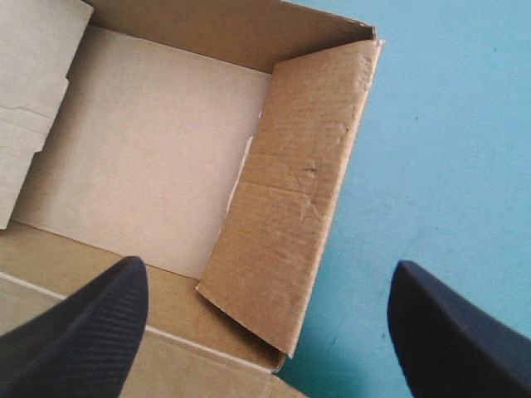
the box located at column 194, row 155 offset from the gripper tips along pointing direction: 0.217 metres
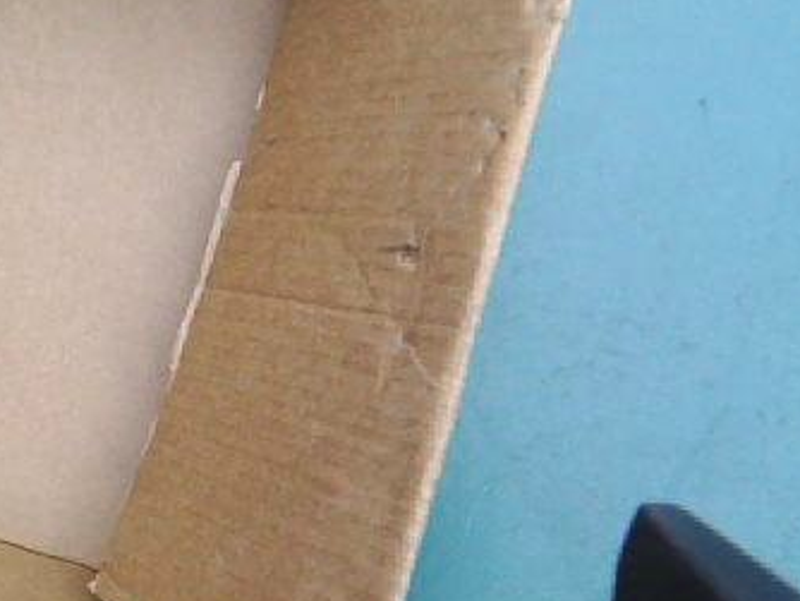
the box located at column 75, row 223 offset from the gripper tips along pointing direction: 0.224 metres
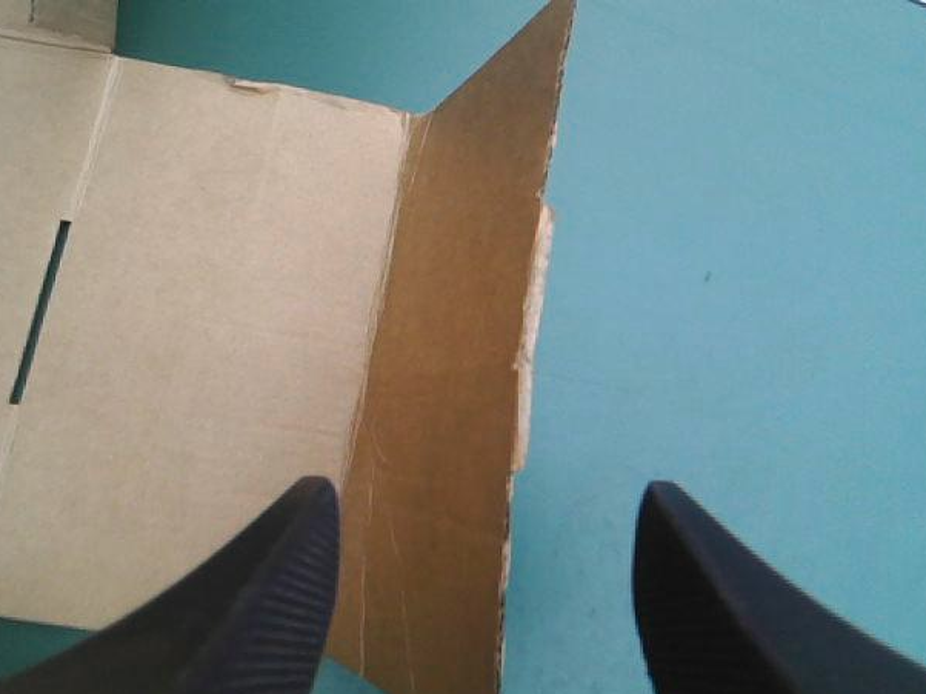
the box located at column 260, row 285 offset from the gripper tips along pointing direction: 0.139 metres
